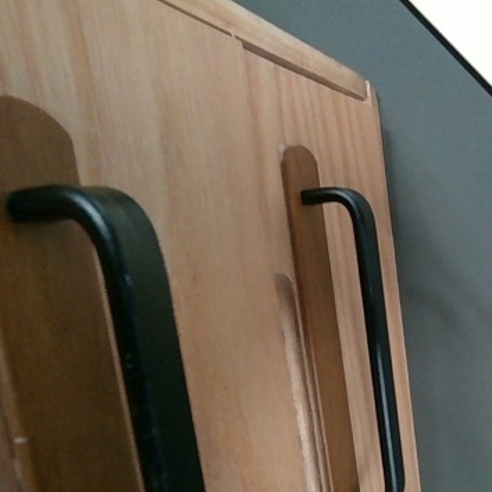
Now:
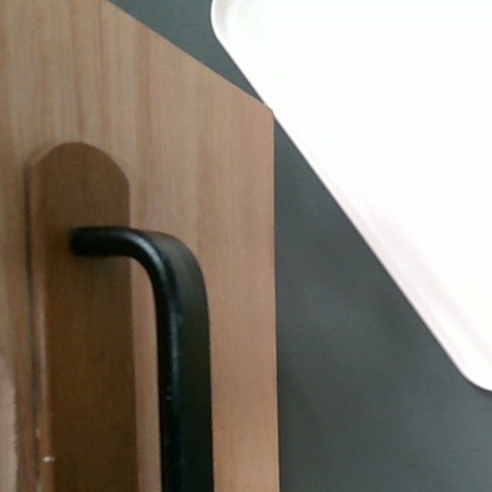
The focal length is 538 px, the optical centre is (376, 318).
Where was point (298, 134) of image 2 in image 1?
[450, 30]
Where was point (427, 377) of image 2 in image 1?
out of view
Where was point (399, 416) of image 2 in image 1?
out of view
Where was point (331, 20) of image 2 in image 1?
out of view
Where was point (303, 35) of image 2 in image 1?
out of view
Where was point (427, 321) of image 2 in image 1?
out of view
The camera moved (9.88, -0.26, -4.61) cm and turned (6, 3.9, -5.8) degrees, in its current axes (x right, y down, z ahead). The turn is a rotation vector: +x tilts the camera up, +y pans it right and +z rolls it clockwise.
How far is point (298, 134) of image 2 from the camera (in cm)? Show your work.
In image 1: (450, 30)
Lens distortion: small
With the camera's turn undone = (450, 30) rotated by (-6, -3.9, 5.8) degrees = (435, 107)
Shift in x = 435 − 298 = 137 px
Pixels from centre = 435 − 376 = 59 px
Depth = (focal length × move right − pixels from centre × move ahead) / shift = (538 × 9.88 − 59 × (-4.61)) / 137 = (5315.44 − (-271.99)) / 137 = 5587.43 / 137 = 40.8 cm
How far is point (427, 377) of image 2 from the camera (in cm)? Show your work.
In image 1: out of view, so can't triangulate
Depth ≈ 38.7 cm
